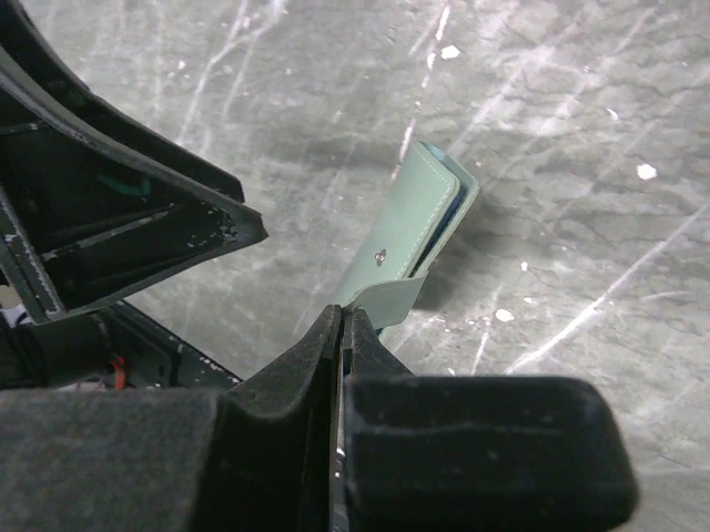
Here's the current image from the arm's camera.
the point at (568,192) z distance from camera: 8.3 in.
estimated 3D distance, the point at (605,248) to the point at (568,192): 1.3 in.
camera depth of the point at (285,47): 10.8 in.
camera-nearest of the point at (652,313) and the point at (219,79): The point at (652,313).
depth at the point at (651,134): 7.5 in.
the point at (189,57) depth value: 12.4 in.
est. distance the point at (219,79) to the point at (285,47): 2.4 in.
